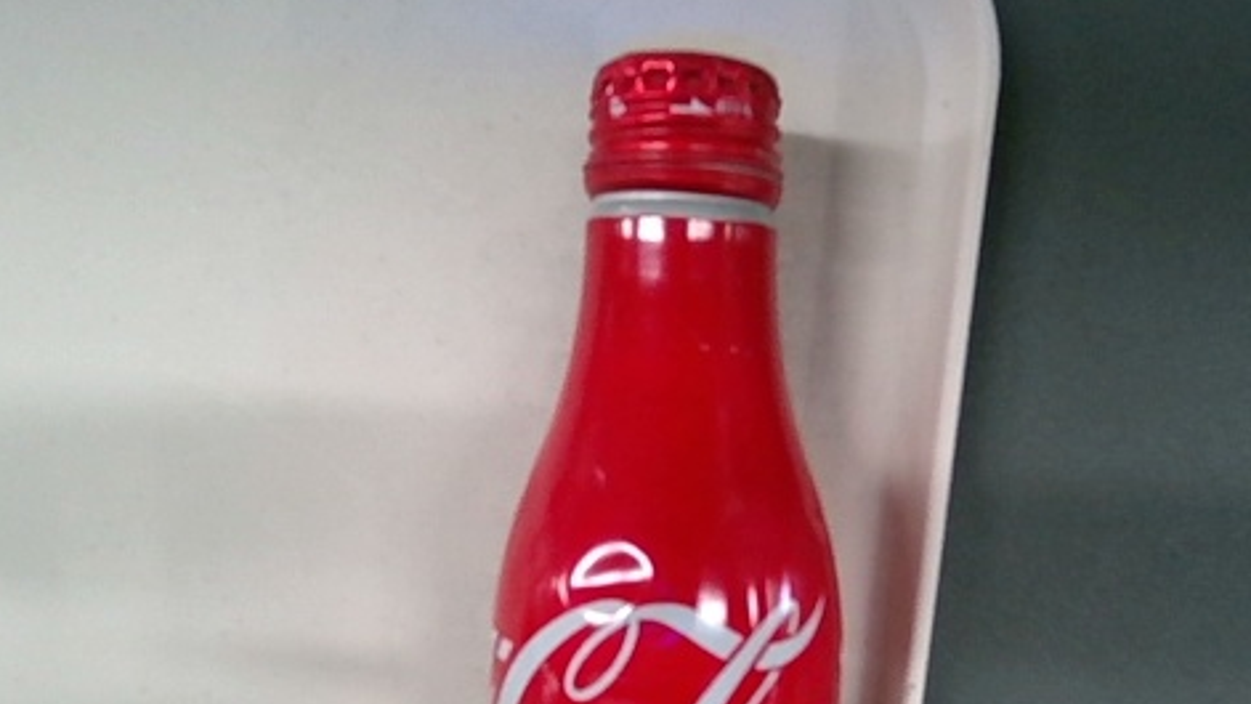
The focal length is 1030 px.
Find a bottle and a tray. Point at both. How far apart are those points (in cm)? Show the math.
Bottle: at (667, 654), depth ≈ 13.6 cm
Tray: at (195, 256), depth ≈ 18.1 cm
Offset in the image plane ≈ 10.7 cm
Depth offset = 18.1 − 13.6 = 4.5 cm
Total distance = √(offset in the image plane² + depth offset²) = √(10.7² + 4.5²) = 11.6 cm
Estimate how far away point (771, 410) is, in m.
0.15
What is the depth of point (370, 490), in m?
0.18
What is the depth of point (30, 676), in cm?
19.0
